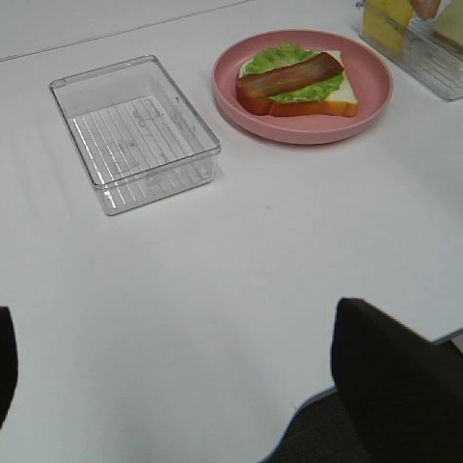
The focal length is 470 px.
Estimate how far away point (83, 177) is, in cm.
51.5
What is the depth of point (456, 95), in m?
0.57
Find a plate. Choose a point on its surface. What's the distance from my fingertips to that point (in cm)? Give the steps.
Where the fingertips would meet: pixel (170, 335), depth ≈ 12.1 cm
Plate: pixel (368, 74), depth ≈ 58.5 cm
Forward = object depth - fingertip depth = 58.5 - 12.1 = 46.4 cm
Right of the fingertips ≈ 24.1 cm
Down from the fingertips ≈ -19.7 cm
Total distance = sqrt(forward^2 + right^2 + down^2) = sqrt(46.4^2 + 24.1^2 + (-19.7)^2) = 55.9 cm
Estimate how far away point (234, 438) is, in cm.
33.5
